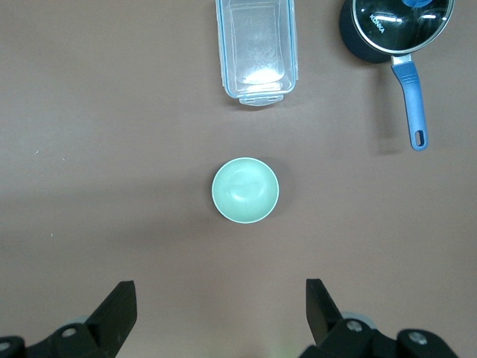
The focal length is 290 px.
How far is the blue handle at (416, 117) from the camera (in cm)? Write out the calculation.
Actual size ≈ 15.5 cm
Edges: (403, 63), (424, 149)
Size in pixels = √((424 − 403)² + (149 − 63)²) = 89 px
Depth = focal length × actual size / size in pixels = 290 × 15.5 / 89 = 50.5 cm
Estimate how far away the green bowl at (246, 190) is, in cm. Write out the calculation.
Actual size ≈ 13.8 cm
Edges: (215, 205), (275, 175)
Size in pixels = √((275 − 215)² + (205 − 175)²) = 67 px
Depth = focal length × actual size / size in pixels = 290 × 13.8 / 67 = 59.7 cm
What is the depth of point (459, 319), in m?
0.655
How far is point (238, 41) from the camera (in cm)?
54.2
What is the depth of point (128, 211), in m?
0.635
